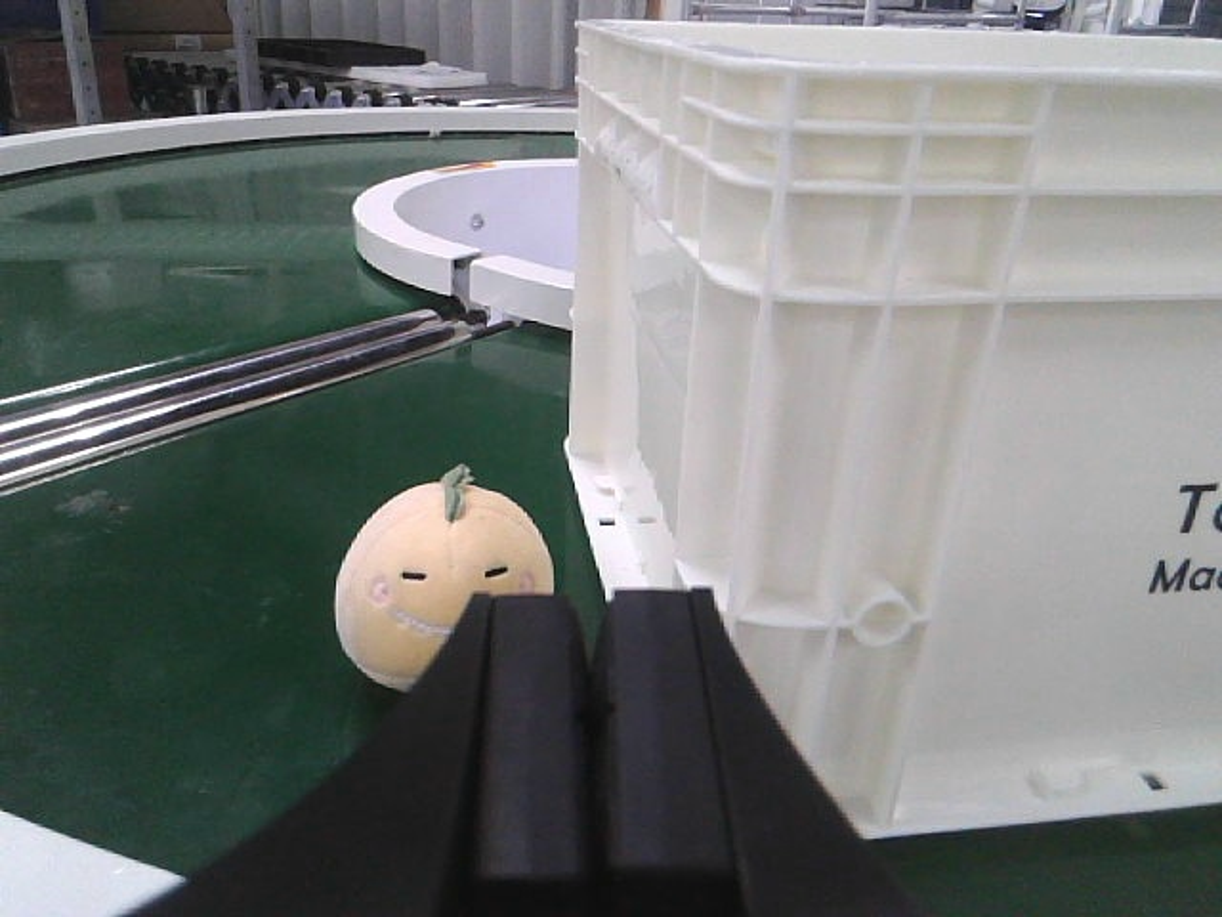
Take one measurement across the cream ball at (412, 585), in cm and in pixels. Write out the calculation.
Real span: about 7.9 cm
Opposite edges: (338, 635), (524, 511)
Span in pixels = sqrt((524 - 338)^2 + (635 - 511)^2) = 224 px
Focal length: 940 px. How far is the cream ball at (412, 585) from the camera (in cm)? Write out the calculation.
Distance from the camera = focal length * real span / span in pixels = 940 * 7.9 / 224 = 33.2 cm
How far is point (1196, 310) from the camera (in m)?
0.234
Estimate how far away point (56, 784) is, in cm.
30.4
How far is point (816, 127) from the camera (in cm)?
20.3
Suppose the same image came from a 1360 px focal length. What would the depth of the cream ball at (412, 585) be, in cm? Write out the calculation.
Distance from the camera = focal length * real span / span in pixels = 1360 * 7.9 / 224 = 48.0 cm
